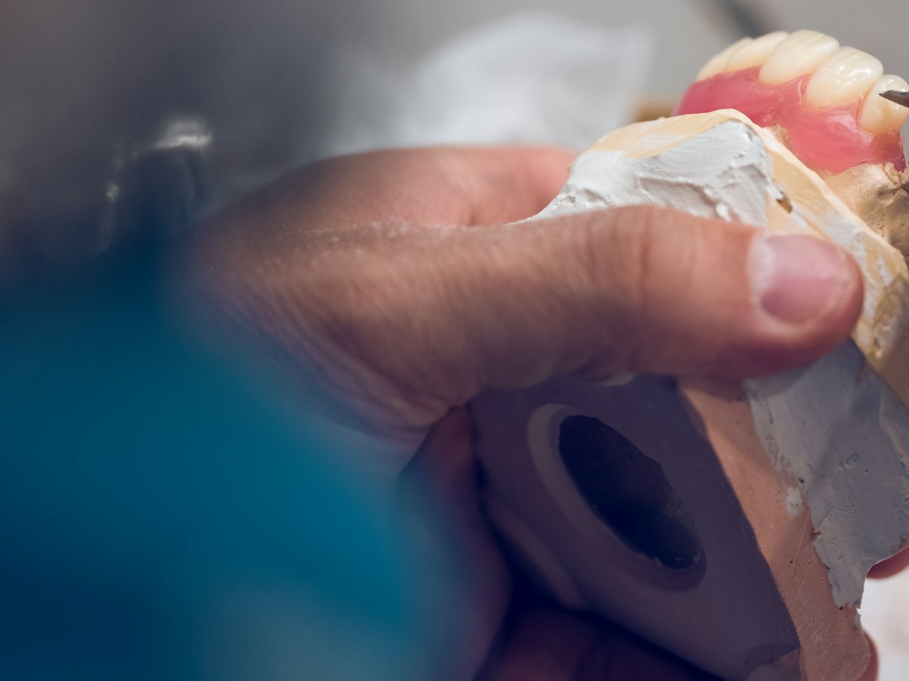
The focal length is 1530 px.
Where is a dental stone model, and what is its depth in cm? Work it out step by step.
Pixel: (770, 449)
Opposite edges: (686, 658), (854, 49)
Size in the image = sqrt((854 - 686)**2 + (658 - 49)**2) = 632 px
Actual size ~ 8.8 cm
Depth = focal length * actual size / size in the image = 1530 * 8.8 / 632 = 21.3 cm
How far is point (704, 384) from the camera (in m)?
0.198
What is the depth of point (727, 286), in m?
0.192
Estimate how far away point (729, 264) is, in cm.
19.4
